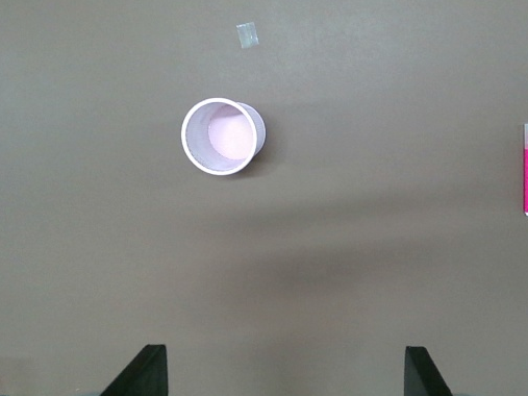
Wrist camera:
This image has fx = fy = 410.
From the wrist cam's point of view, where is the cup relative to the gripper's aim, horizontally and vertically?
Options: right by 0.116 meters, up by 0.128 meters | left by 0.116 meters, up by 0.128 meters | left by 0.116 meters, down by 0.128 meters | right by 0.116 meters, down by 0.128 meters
left by 0.116 meters, up by 0.128 meters
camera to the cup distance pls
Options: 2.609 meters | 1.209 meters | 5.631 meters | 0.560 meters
0.560 meters
